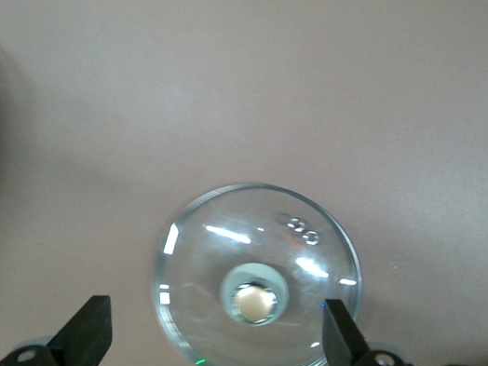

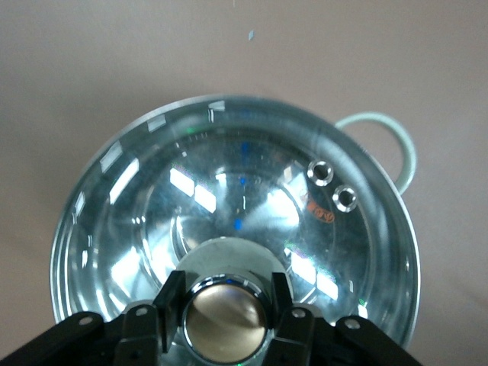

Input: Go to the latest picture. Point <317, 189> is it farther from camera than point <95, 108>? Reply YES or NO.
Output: NO
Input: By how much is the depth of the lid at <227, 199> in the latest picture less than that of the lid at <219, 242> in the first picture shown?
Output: 12.9 centimetres
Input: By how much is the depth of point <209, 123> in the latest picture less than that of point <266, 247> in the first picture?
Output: 21.6 centimetres
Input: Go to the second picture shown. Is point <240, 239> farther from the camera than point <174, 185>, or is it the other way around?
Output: Point <174, 185>
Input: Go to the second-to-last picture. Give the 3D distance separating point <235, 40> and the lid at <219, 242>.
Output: 23.3 centimetres
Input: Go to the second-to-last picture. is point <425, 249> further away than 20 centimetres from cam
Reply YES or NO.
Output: YES
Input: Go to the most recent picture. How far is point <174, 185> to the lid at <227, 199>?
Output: 5.6 centimetres
